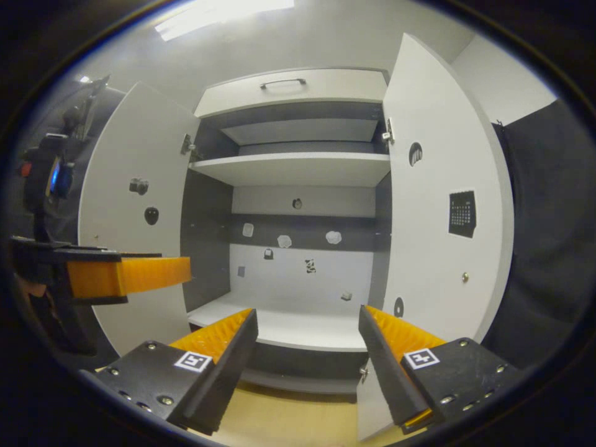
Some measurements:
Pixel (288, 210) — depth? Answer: I'd say 65.8cm.
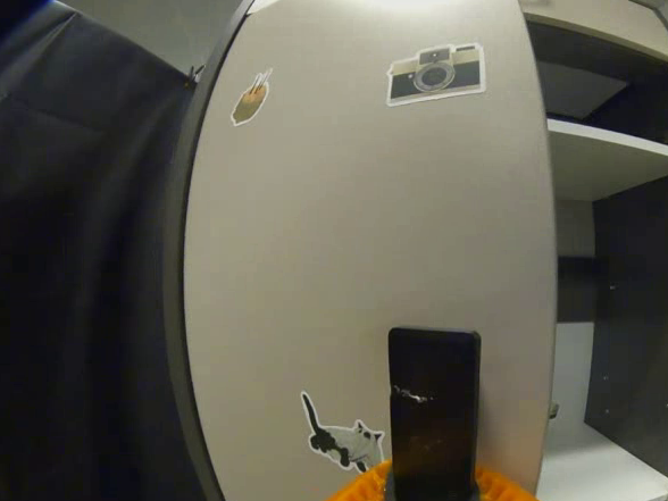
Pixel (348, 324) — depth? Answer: I'd say 17.0cm.
